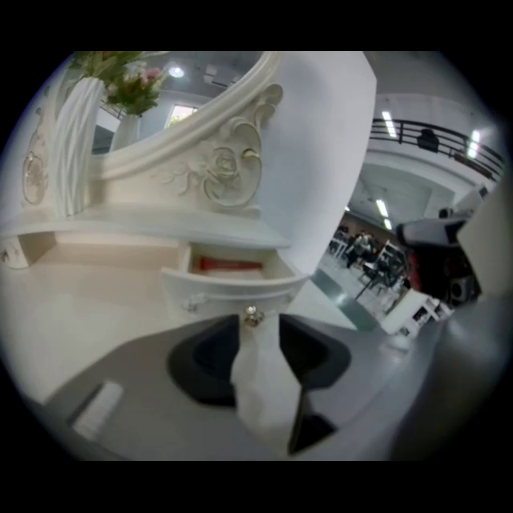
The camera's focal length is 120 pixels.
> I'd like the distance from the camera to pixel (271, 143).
23.3 cm.
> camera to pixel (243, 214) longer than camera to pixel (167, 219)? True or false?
True.
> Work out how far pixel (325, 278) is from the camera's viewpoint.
238.4 cm.
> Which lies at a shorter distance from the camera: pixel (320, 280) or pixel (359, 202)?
Pixel (320, 280).
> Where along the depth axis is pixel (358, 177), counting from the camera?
41.2 cm.
